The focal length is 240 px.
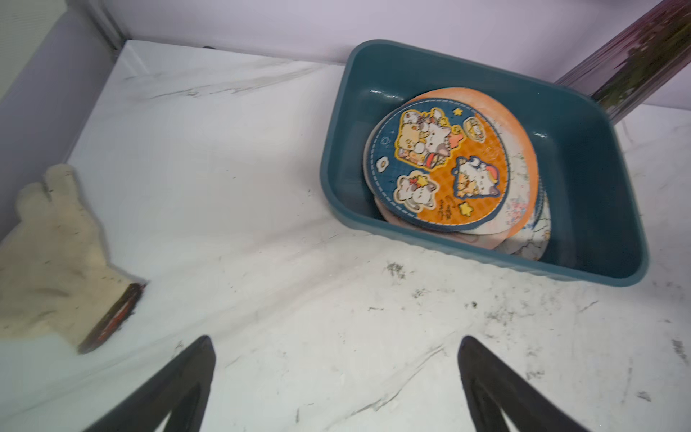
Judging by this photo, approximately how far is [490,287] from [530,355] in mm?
76

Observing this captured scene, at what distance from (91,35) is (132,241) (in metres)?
0.298

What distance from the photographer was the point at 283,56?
1.341ft

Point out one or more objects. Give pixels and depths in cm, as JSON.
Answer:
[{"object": "dirty cream glove", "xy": [55, 261], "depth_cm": 24.7}]

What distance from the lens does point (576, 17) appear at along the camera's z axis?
0.360 metres

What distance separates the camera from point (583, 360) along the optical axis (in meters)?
0.274

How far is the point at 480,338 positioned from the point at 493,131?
24.4cm

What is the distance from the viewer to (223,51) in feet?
1.270

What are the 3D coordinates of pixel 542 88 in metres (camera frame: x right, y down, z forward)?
(0.271, -0.158, 0.326)

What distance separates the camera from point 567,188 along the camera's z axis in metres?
0.340

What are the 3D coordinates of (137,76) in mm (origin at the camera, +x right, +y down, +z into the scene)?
(-296, -185, 350)

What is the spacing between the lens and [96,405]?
0.216 meters

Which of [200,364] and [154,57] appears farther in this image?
[154,57]

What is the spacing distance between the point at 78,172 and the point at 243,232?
0.695 feet

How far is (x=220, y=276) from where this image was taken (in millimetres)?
266

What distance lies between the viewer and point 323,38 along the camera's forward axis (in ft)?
1.265

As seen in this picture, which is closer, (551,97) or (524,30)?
(551,97)

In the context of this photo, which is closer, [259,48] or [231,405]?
[231,405]
